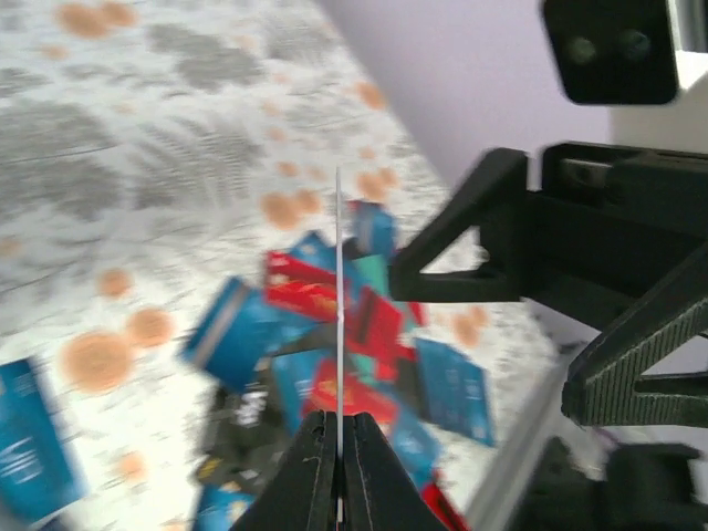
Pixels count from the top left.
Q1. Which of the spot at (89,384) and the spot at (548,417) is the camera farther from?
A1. spot at (548,417)

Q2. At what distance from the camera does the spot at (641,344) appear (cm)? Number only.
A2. 10.9

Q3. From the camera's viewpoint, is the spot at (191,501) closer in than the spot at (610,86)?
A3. no

